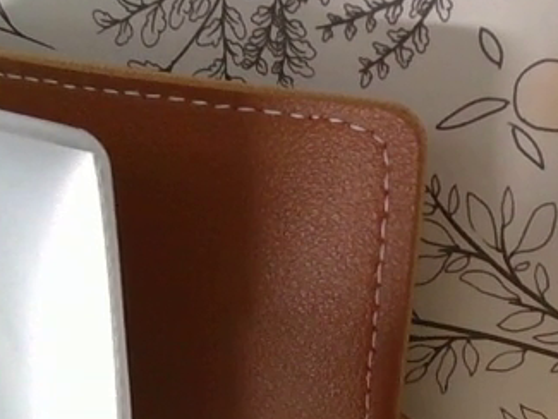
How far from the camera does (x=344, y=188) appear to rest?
86 millimetres

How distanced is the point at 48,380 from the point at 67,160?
0.028 metres

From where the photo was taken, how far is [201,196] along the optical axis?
3.69 inches

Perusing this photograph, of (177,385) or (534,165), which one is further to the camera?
(177,385)

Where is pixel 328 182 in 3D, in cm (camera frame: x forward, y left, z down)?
(8.7, -0.7, -0.3)

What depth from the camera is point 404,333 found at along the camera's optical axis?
8.8 cm

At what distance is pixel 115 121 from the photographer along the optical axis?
3.77 inches

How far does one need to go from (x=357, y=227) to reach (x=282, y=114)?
17 millimetres

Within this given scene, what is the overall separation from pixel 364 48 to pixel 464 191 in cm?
2.2

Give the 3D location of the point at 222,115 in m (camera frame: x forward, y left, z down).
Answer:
(0.090, 0.007, -0.012)

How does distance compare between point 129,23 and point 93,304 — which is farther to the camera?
point 129,23

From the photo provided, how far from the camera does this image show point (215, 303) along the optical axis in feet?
0.320

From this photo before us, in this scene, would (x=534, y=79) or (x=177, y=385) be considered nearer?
(x=534, y=79)

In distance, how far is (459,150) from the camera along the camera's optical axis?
85mm

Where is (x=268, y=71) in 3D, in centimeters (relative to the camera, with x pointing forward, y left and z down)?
(9.4, 0.1, -1.9)

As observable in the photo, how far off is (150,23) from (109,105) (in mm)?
13

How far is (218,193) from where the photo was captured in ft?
0.304

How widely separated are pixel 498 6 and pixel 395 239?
0.031 metres

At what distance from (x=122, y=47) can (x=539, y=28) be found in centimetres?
5.8

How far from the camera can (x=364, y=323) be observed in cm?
8.9

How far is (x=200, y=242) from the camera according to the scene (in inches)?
3.78
